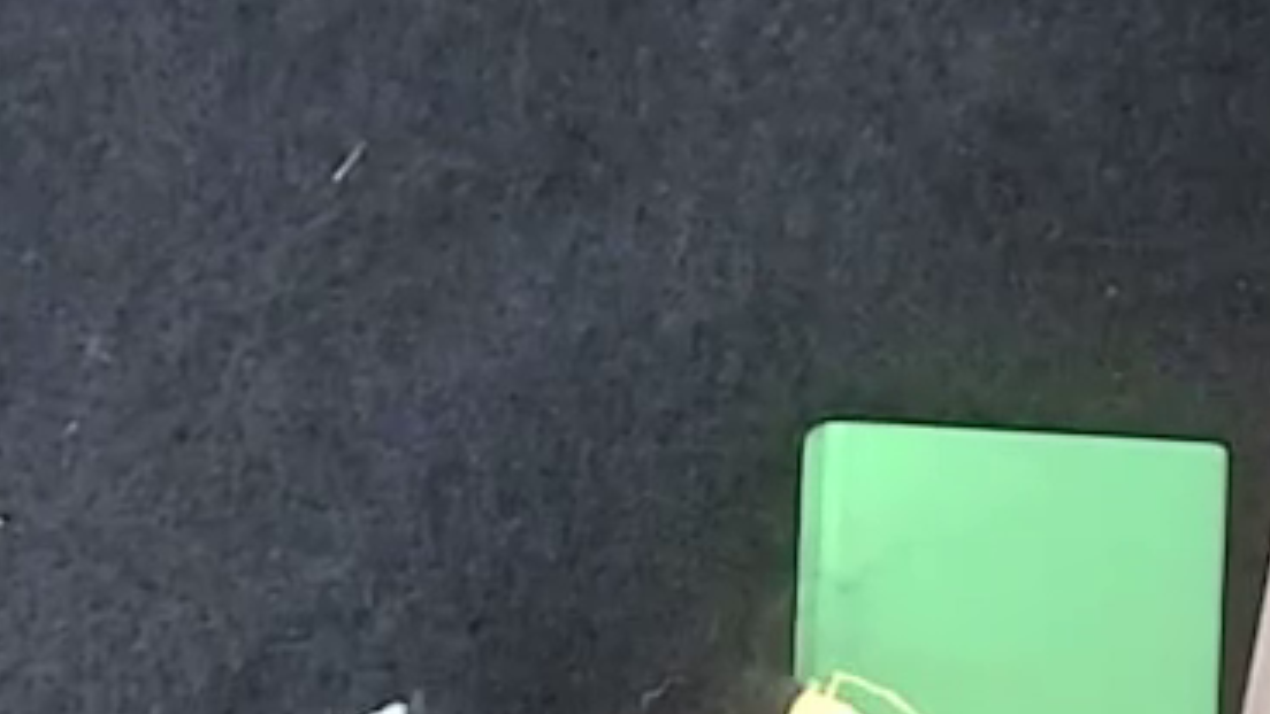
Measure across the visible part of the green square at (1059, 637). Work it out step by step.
Real span ≈ 3.5 cm
Edges: (796, 628), (1224, 644)
Apparent span = sqrt((1224 - 796)^2 + (644 - 628)^2) = 428 px
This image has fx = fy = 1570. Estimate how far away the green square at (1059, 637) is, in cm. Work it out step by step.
Distance = focal length * real span / apparent span = 1570 * 3.5 / 428 = 12.8 cm
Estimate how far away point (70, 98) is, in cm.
13.8
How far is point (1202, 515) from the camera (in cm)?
13.2
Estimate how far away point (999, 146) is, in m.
0.140
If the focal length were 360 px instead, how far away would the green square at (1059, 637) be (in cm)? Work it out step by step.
Distance = focal length * real span / apparent span = 360 * 3.5 / 428 = 2.9 cm
